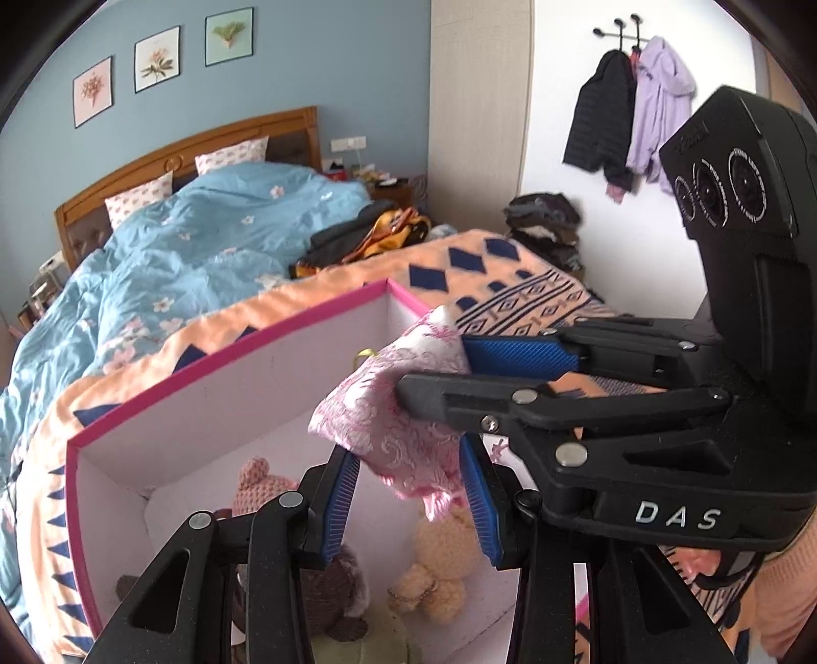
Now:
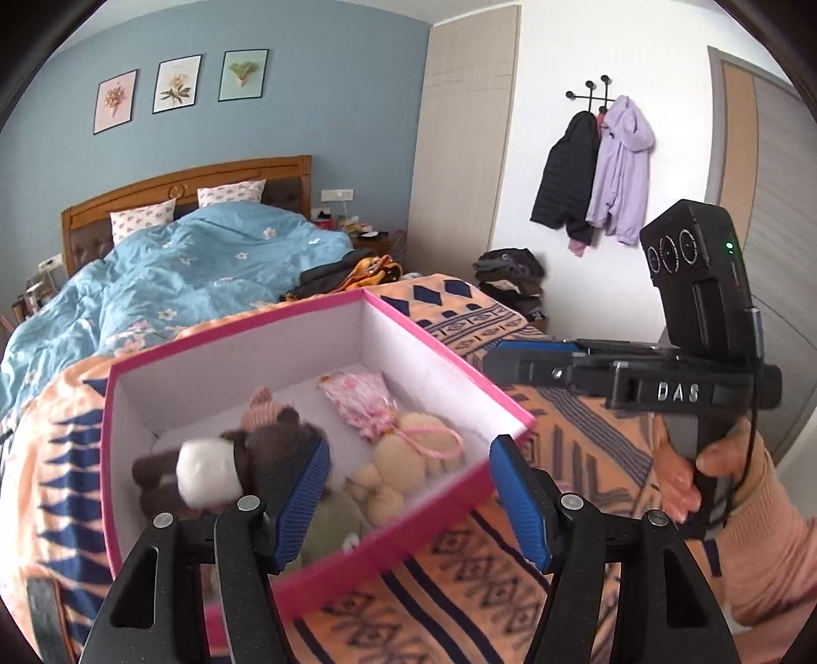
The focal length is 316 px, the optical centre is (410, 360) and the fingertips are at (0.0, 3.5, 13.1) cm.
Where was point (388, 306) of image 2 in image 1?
[418, 303]
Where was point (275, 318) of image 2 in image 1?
[276, 336]
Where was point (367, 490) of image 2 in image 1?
[419, 600]
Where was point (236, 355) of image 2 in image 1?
[228, 390]
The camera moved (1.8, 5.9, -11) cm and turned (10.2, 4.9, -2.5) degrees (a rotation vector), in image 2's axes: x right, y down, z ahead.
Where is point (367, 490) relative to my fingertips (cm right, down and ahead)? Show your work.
Match in image 1: (419, 600)
Lens distortion: too large to triangulate
Estimated depth ≈ 23.5 cm
Right of the camera ≈ -3.5 cm
Down from the camera ≈ 10.4 cm
Offset = (right, down, depth) - fingertips = (-3.5, 10.4, 23.5) - (0.0, 3.5, 13.1) = (-3.5, 6.9, 10.4) cm
Between the fingers? no
